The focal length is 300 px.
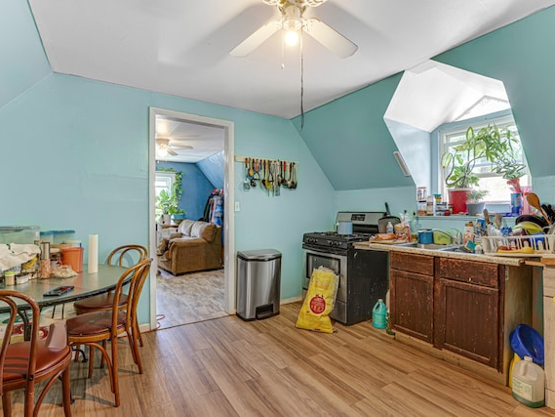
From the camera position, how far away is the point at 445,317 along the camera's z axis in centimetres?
233

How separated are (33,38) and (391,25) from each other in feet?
7.70

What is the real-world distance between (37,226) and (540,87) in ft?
12.8

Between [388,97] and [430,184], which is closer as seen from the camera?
[388,97]

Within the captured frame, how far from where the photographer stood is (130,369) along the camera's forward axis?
7.53ft

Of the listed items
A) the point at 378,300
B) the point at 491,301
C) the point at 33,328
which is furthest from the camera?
the point at 378,300

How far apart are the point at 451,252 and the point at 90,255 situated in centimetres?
276

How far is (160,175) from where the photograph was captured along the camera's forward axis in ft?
24.7

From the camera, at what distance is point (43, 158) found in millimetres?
2574

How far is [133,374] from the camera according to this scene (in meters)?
2.23

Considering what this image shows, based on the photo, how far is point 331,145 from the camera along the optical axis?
380 cm

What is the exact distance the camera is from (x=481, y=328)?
83.3 inches

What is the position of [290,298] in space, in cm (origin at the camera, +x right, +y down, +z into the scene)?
(17, 116, 389)

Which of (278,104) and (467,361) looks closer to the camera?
(467,361)

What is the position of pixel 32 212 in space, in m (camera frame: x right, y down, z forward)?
(-2.01, 0.03, 2.53)

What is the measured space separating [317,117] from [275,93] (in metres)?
0.76

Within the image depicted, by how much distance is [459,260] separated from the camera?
7.33 ft

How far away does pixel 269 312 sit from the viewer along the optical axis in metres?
3.35

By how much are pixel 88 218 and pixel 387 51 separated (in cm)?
287

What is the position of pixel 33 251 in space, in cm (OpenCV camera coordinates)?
(-153, 27, 194)

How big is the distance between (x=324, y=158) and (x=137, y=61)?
2.42 metres

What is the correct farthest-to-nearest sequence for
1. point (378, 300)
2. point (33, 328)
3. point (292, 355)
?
point (378, 300) > point (292, 355) > point (33, 328)

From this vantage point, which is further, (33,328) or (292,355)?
(292,355)
